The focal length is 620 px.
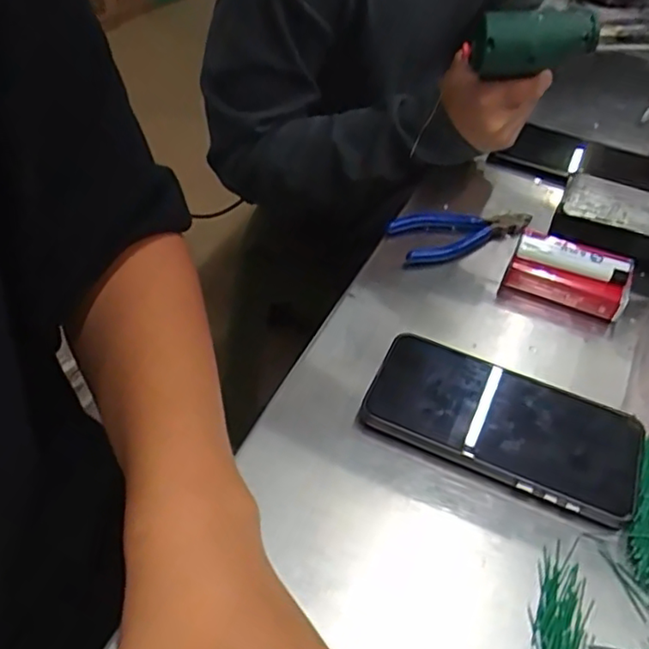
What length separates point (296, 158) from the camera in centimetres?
64.2

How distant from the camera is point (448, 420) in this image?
376 mm

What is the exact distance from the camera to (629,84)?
70.6 cm

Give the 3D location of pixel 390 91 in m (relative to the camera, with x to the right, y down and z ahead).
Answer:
(0.065, -0.229, 0.612)

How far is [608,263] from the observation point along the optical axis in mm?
457

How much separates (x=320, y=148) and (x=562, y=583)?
44.2 centimetres

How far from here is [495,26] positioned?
479mm

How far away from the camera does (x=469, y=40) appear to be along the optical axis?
49.5 centimetres

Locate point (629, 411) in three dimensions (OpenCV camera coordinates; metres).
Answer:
(0.194, 0.055, 0.395)

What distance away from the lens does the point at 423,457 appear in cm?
37.8

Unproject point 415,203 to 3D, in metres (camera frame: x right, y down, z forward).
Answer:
(0.089, -0.119, 0.610)

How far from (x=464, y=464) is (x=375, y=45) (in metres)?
0.44

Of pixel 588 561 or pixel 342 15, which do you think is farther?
pixel 342 15

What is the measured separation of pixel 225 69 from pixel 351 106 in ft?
0.44

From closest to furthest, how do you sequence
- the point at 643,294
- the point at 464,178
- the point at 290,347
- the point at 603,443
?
the point at 603,443
the point at 643,294
the point at 464,178
the point at 290,347

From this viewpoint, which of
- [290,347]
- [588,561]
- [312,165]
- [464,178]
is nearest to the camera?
[588,561]

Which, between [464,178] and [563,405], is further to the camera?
[464,178]

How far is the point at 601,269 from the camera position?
1.505 ft

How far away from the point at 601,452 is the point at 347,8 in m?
0.46

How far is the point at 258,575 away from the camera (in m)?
0.24

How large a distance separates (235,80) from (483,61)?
9.97 inches

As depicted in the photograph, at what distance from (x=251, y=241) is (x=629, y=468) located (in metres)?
0.72

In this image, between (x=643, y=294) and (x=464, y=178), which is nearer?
(x=643, y=294)
